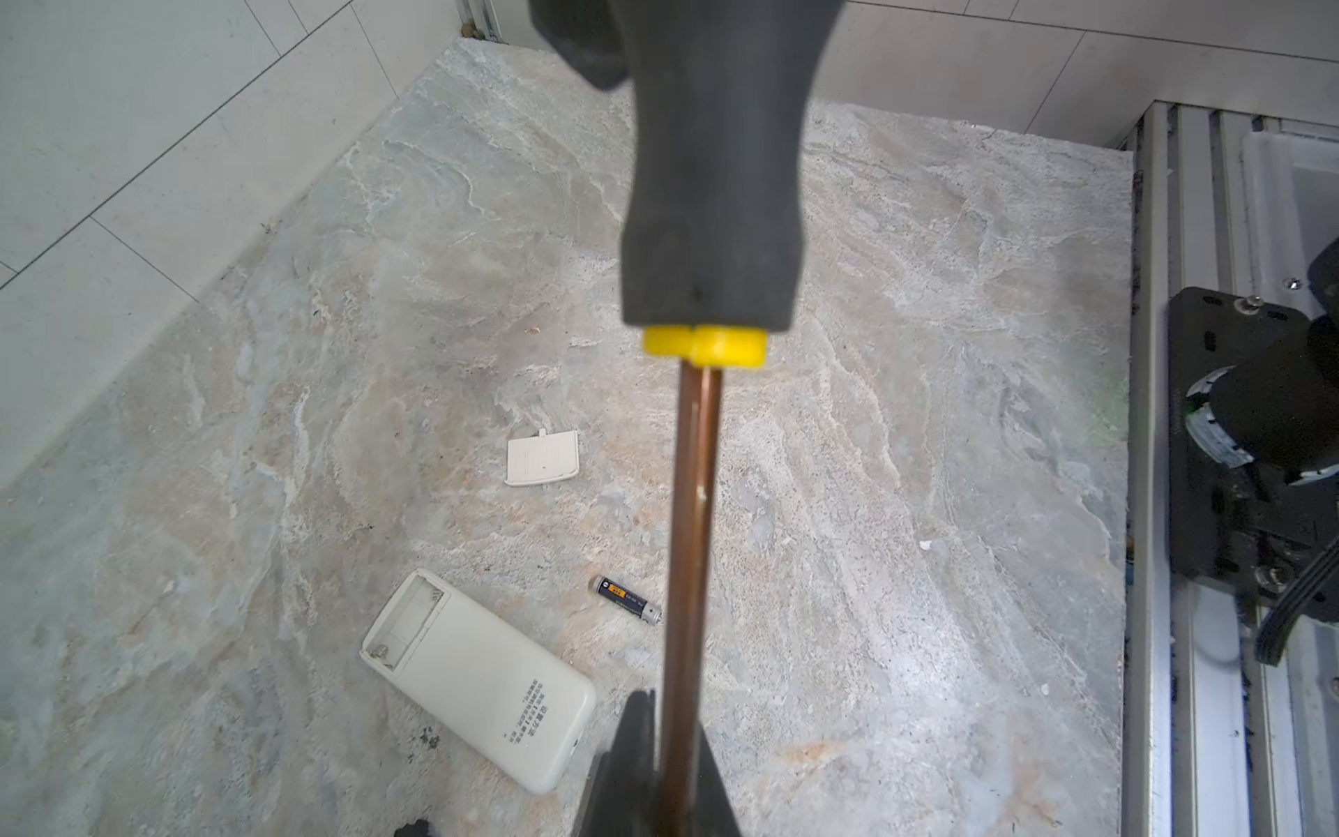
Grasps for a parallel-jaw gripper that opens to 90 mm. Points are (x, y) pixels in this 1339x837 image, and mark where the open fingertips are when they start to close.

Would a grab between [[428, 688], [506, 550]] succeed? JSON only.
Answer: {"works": false, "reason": "finger_hits_object"}

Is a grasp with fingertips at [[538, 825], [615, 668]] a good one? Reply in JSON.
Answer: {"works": false, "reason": "off_balance"}

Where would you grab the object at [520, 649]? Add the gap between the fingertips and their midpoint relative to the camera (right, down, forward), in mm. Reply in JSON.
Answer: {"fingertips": [[438, 745], [520, 605]], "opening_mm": 76, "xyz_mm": [-93, 119, 264]}

